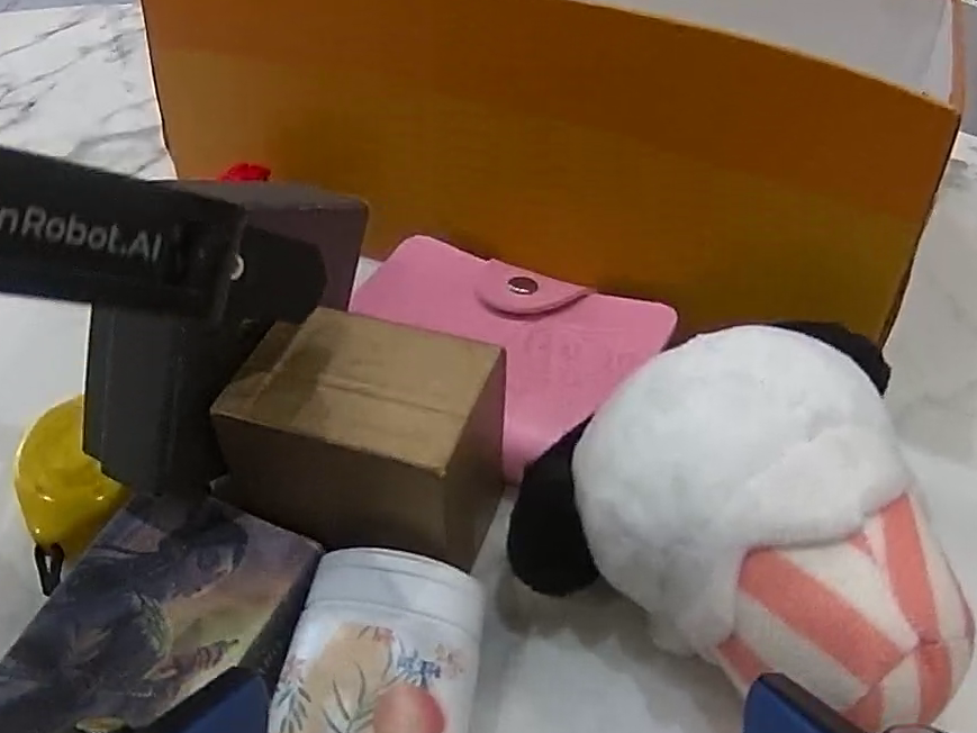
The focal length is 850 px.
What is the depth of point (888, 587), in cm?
15.3
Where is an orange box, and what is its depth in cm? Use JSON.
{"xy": [700, 107], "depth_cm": 21.4}
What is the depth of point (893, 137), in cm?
19.6
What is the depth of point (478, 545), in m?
0.22
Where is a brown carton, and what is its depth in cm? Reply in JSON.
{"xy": [356, 432], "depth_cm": 18.1}
